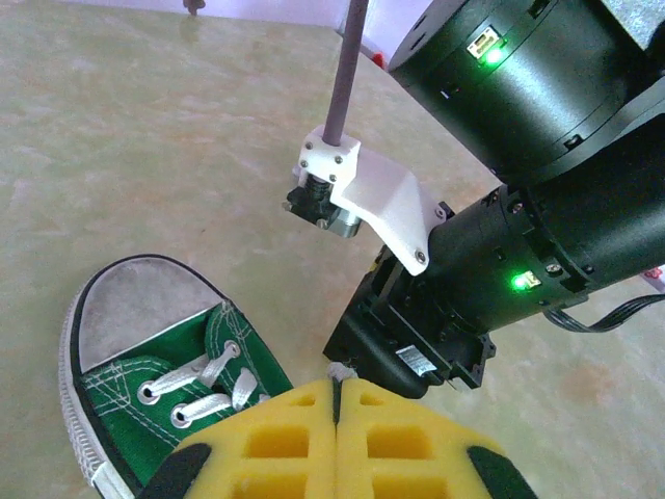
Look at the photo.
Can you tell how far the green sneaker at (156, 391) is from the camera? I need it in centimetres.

17.1 centimetres

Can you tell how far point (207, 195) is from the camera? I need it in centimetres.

31.5 centimetres

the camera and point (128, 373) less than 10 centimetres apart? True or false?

false

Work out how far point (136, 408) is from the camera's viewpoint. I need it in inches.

6.6 inches

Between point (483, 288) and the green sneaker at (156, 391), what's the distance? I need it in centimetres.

14.4 centimetres

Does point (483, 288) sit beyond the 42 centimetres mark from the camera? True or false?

false

